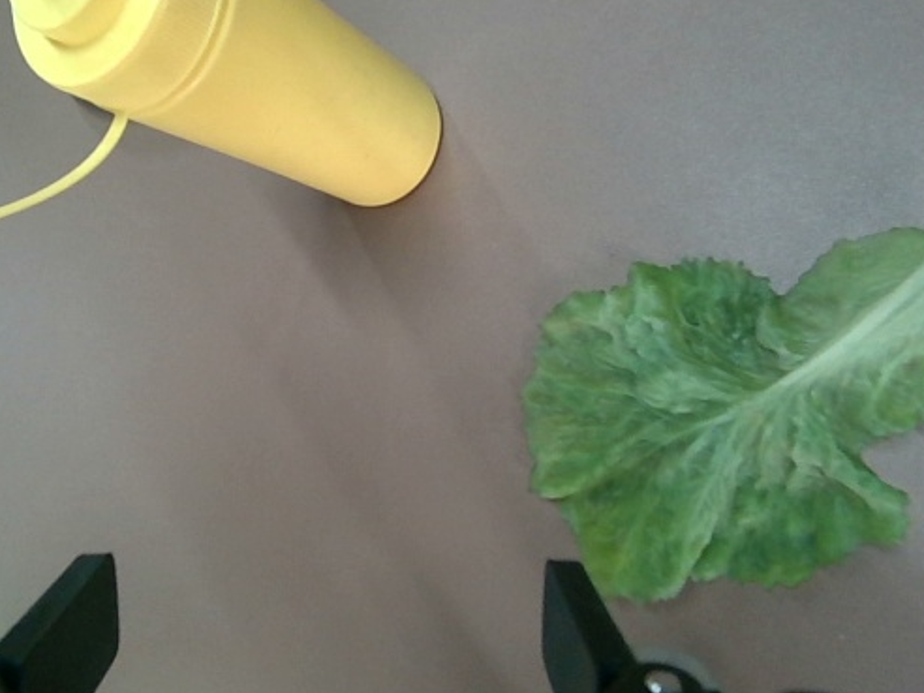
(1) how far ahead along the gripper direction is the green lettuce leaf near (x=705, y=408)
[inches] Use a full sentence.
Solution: Moving straight along its axis, the tool tip reaches the level of the green lettuce leaf near (x=705, y=408) after 3.3 in.
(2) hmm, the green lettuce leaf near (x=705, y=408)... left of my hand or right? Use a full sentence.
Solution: The lateral correction needed for the green lettuce leaf near (x=705, y=408) is to the right.
